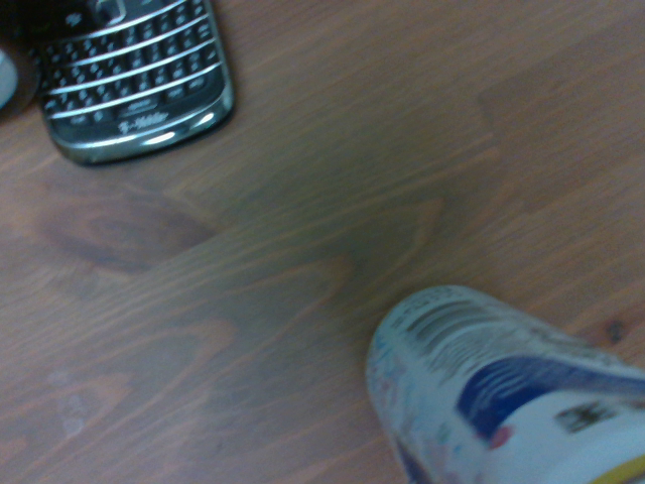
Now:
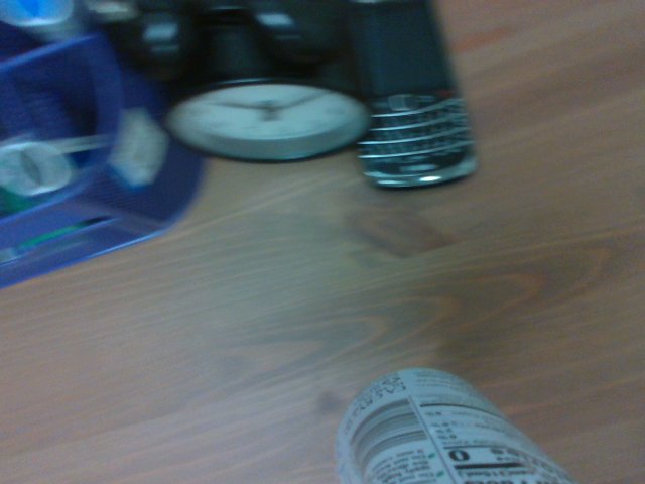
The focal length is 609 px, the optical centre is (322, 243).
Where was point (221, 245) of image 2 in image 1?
out of view
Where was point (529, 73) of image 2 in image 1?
out of view
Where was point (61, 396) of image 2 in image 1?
out of view
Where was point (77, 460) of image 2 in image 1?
out of view
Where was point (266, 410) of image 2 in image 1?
out of view
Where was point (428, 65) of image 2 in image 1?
out of view
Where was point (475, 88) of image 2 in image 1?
out of view
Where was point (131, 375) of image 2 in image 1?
out of view
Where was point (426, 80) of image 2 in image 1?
out of view
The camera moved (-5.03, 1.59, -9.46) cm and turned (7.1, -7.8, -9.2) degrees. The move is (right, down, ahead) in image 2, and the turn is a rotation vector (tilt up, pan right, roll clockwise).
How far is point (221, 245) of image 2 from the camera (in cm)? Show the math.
Same point in image 1: out of view, so can't triangulate
Depth by eye ≈ 31.4 cm
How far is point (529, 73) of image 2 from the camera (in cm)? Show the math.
Same point in image 1: out of view, so can't triangulate
Depth by eye ≈ 30.6 cm
